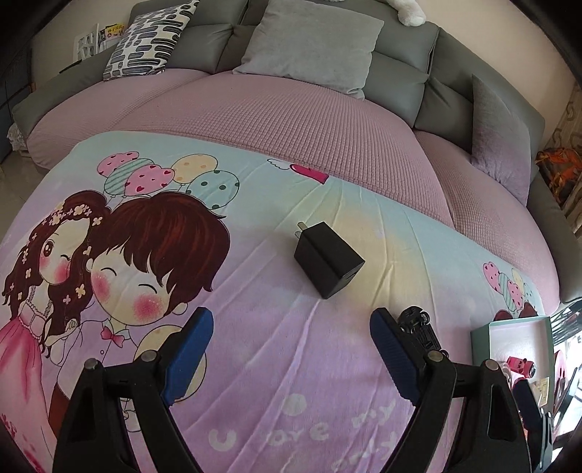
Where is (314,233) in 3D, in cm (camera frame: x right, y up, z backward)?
(2.0, 1.4, -18.1)

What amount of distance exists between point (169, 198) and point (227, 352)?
0.17 metres

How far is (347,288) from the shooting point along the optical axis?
0.652 ft

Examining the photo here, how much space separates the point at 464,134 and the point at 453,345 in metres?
0.81

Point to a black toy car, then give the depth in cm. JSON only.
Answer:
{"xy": [419, 328], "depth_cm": 16.7}

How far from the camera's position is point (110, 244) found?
16.6 cm

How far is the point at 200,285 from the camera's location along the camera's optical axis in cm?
17.1

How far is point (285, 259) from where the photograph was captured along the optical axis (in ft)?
0.66

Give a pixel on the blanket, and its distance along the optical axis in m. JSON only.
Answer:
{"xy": [276, 382], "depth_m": 0.146}

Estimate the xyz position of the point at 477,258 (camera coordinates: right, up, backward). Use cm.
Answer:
(29.9, -1.3, -26.3)

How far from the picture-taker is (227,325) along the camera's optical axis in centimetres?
16.1

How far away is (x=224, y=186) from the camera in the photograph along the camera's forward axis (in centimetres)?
23.4

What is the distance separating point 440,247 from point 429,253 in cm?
3.2

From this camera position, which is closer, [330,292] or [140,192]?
[330,292]

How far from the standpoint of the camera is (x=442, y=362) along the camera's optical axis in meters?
0.06

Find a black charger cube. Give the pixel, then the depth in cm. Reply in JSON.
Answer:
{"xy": [328, 265], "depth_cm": 16.7}

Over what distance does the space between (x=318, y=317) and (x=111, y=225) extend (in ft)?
0.73

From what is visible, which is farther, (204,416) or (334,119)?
(334,119)

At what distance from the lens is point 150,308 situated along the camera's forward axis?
6.00 inches

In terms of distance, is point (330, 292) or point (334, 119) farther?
point (334, 119)
